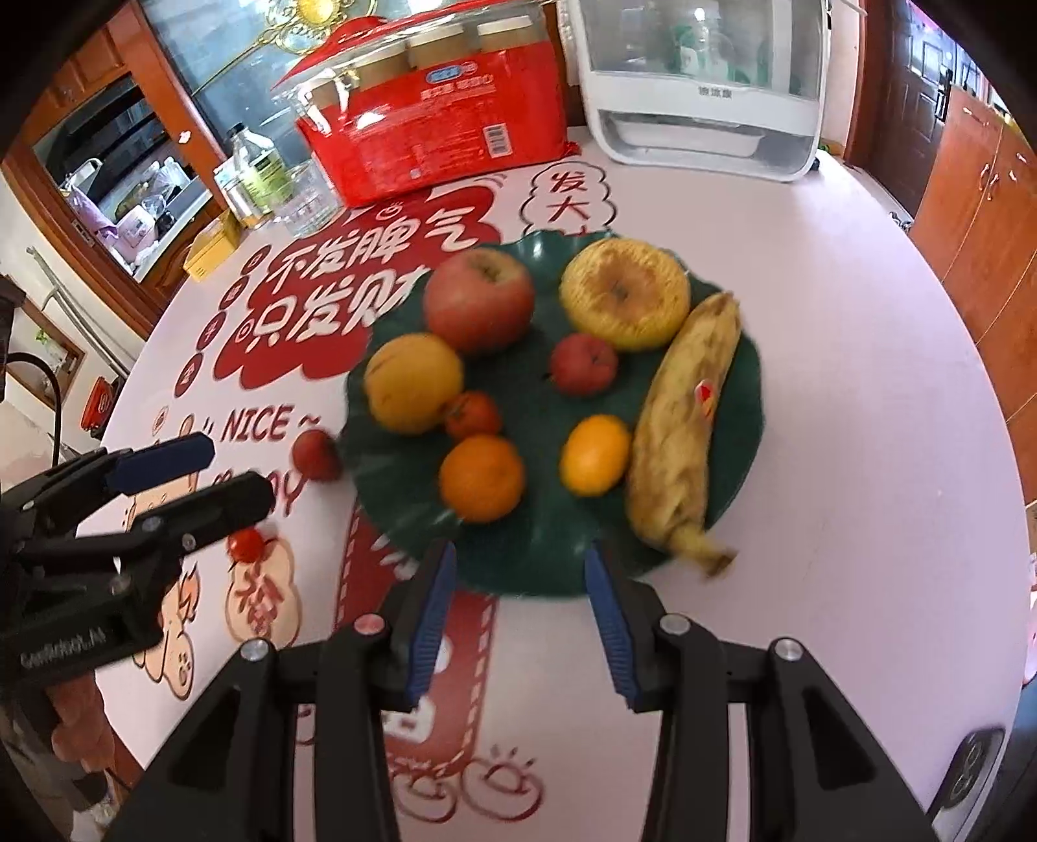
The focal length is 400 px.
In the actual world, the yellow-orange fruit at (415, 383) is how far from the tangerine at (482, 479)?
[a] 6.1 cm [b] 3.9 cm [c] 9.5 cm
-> [a] 6.1 cm
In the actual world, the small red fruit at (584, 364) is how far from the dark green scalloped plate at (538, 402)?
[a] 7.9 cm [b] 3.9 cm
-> [b] 3.9 cm
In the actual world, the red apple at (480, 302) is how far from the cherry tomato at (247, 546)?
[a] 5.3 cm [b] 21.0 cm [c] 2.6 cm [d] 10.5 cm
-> [b] 21.0 cm
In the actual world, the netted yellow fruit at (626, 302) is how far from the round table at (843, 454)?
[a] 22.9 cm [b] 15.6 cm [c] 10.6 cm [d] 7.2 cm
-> [b] 15.6 cm
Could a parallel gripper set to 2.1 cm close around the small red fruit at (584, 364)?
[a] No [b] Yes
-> [a] No
